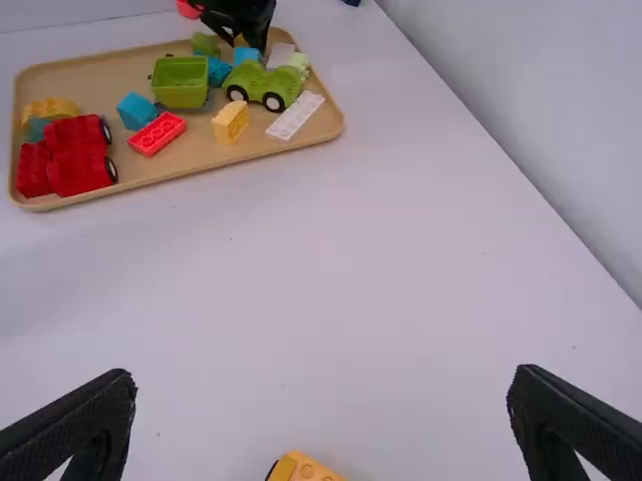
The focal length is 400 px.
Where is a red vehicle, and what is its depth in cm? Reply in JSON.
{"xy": [72, 157], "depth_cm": 40.5}
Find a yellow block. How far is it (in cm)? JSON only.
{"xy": [231, 120], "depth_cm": 44.9}
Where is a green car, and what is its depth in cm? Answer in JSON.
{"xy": [275, 89], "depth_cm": 48.9}
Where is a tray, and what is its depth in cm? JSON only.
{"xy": [96, 80], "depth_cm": 52.9}
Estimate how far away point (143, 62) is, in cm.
55.6
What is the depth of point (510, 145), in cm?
51.1
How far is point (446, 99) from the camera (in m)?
0.542
